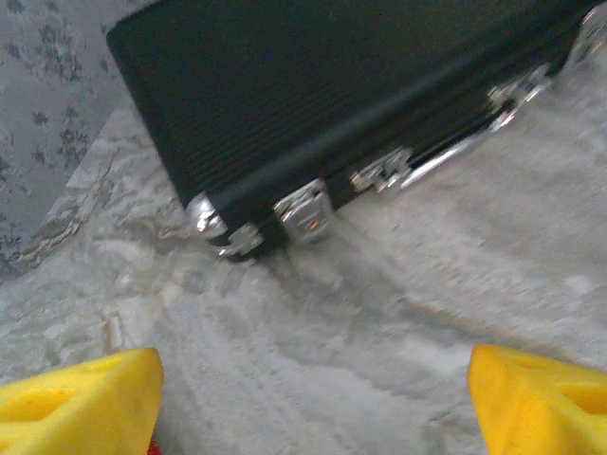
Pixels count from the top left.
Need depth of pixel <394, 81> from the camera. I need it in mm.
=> 182mm
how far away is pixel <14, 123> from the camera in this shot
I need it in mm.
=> 295mm
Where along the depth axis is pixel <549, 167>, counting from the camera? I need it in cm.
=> 22.2cm
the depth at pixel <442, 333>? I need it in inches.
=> 7.6in
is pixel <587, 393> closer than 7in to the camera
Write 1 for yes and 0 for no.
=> 1
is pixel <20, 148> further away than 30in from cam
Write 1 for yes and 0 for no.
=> 0
